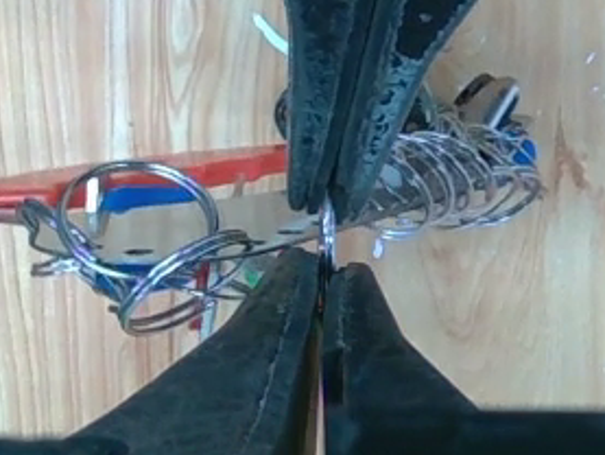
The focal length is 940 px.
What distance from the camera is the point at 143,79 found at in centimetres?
30.2

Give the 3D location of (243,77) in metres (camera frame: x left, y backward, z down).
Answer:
(0.019, -0.304, -0.049)

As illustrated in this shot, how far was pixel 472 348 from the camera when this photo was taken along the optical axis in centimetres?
32.5

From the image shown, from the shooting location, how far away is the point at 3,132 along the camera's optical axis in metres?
0.303

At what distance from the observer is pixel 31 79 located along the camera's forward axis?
30.0cm

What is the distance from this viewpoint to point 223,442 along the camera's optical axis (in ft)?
0.259

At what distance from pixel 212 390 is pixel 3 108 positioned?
9.14 inches

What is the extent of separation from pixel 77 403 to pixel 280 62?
0.431 ft

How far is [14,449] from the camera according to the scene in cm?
3.5

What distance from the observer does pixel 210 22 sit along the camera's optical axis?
300mm

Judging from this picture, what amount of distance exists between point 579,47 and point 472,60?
3.7 centimetres

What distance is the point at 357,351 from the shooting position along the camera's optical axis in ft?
0.334

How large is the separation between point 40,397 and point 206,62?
12.3cm

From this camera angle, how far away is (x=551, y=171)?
0.315 metres

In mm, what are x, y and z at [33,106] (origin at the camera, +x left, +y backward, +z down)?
(85, -302, -39)

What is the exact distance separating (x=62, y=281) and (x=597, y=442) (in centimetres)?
29.2

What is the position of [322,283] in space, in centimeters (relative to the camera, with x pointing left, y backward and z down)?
(-0.3, -13.2, 0.8)
